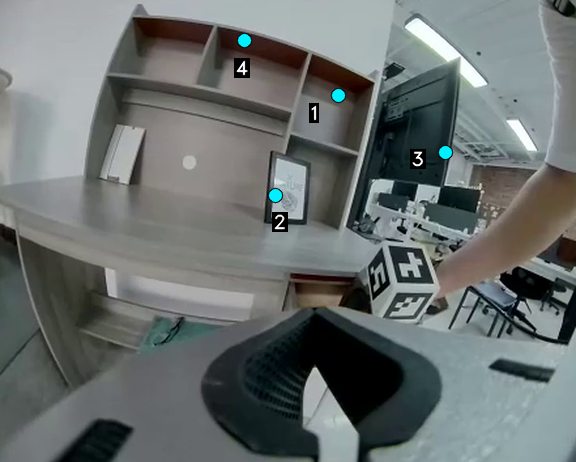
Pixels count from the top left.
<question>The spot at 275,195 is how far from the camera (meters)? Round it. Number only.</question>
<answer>0.55</answer>
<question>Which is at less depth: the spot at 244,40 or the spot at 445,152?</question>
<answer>spot at 244,40</answer>
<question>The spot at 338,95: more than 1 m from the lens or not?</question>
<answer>nope</answer>
